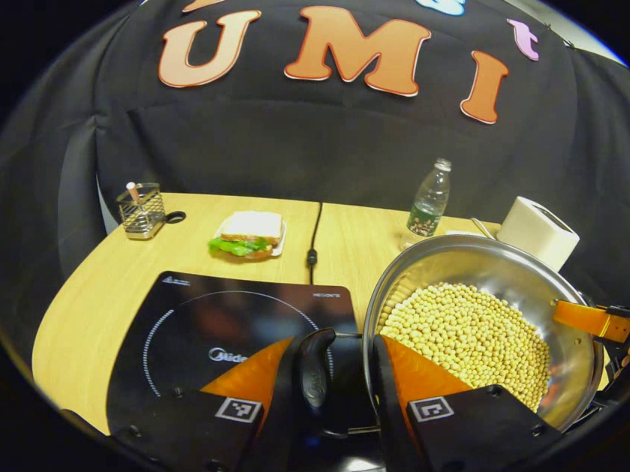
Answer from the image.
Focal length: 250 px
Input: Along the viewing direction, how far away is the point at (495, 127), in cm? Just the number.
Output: 48.4
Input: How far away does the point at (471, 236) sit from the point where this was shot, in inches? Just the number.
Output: 9.7
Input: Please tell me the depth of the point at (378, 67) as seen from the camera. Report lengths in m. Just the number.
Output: 0.437
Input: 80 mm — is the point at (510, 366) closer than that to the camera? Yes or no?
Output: No.
